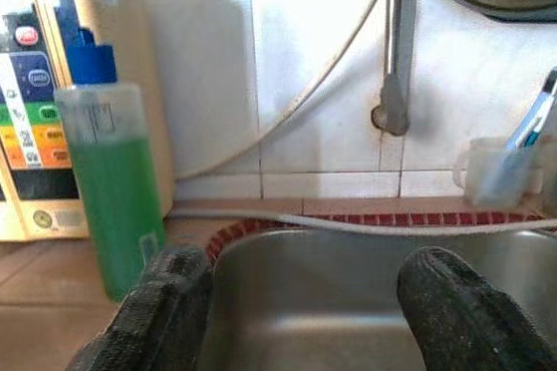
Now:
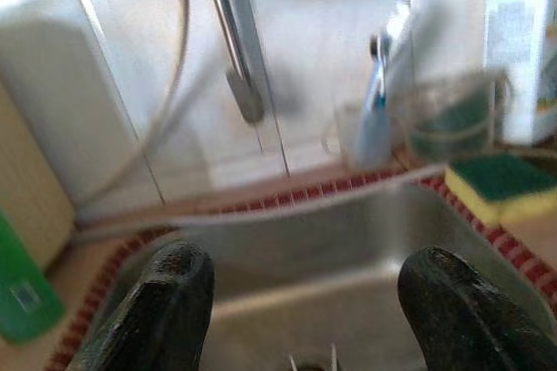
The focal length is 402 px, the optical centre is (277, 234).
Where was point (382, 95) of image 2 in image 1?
[536, 133]
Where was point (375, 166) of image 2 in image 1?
[502, 206]
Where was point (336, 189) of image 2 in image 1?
[458, 221]
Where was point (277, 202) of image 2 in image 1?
[394, 221]
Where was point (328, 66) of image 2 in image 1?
[472, 96]
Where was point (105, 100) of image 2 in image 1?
[240, 81]
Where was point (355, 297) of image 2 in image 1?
hidden
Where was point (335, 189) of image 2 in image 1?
[457, 220]
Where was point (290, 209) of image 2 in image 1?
[410, 230]
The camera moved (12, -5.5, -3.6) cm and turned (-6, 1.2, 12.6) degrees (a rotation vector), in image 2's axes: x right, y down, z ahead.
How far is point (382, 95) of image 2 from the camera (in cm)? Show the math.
In image 1: (536, 133)
Lens distortion: small
With the camera's turn undone = (536, 133) rotated by (6, -1.2, -12.6) degrees = (501, 33)
Parallax in x = 501 - 382 = 119 px
Pixels from centre = 501 - 277 = 224 px
Depth = (focal length * move right - pixels from centre * move ahead) / parallax = (402 * 12 - 224 * (-3.6)) / 119 = (4824 - (-806.4)) / 119 = 5630.4 / 119 = 47.3 cm
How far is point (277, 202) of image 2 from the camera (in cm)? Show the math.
In image 1: (394, 221)
Lens distortion: small
With the camera's turn undone = (394, 221) rotated by (6, -1.2, -12.6) degrees = (376, 155)
Parallax in x = 376 - 277 = 99 px
Pixels from centre = 376 - 277 = 99 px
Depth = (focal length * move right - pixels from centre * move ahead) / parallax = (402 * 12 - 99 * (-3.6)) / 99 = (4824 - (-356.4)) / 99 = 5180.4 / 99 = 52.3 cm
